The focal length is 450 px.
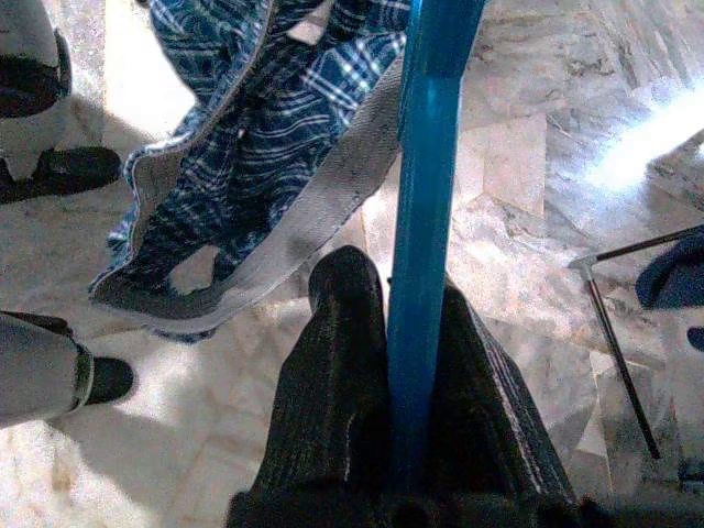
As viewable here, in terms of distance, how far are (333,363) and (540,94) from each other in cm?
137.1

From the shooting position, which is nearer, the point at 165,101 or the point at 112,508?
the point at 112,508

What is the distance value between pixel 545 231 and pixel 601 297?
224mm

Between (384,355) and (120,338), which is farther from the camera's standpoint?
(120,338)

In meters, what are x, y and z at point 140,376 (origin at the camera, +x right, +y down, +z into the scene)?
(-0.322, 0.180, 0.682)

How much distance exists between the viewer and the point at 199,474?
68.9cm

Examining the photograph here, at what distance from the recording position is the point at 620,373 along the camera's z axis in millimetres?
1109

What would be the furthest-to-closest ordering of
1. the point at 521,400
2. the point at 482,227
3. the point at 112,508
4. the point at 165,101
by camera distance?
the point at 482,227
the point at 165,101
the point at 112,508
the point at 521,400

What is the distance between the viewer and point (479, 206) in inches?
41.22

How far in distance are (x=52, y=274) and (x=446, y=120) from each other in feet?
2.49

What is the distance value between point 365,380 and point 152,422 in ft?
2.37

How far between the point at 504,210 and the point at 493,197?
4.2 centimetres

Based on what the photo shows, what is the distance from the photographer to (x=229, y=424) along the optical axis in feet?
2.37

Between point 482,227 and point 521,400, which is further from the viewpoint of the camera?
point 482,227

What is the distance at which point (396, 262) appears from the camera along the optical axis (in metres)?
0.06

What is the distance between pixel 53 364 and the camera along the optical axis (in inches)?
13.20

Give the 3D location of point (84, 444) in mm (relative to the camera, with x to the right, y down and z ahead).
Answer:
(-378, 263, 633)

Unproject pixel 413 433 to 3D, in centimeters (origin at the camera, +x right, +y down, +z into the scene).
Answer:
(0.9, 2.5, 6.3)

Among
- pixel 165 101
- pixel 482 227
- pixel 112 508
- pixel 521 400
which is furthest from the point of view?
pixel 482 227

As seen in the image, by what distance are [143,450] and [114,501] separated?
0.07 m

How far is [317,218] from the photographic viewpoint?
17.7 centimetres

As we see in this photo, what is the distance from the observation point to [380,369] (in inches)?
2.55

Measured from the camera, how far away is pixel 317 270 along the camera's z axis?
0.324 feet
